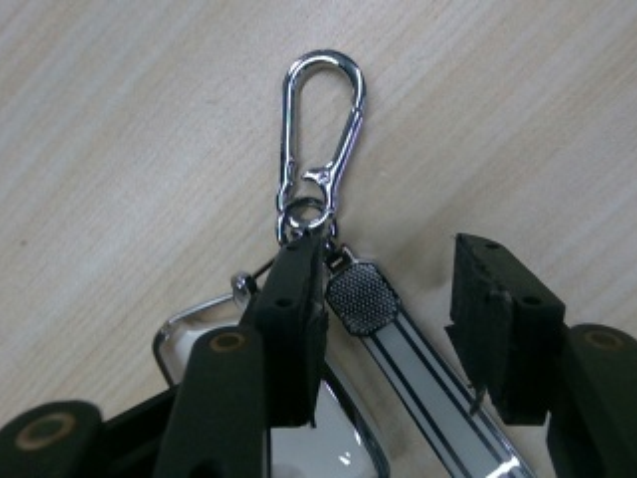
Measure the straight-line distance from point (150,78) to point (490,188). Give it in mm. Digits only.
95

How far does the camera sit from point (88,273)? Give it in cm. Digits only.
12.6

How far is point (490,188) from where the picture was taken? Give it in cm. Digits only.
11.4

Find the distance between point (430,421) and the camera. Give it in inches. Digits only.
4.8

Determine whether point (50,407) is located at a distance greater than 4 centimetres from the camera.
yes

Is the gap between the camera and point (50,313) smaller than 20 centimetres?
yes

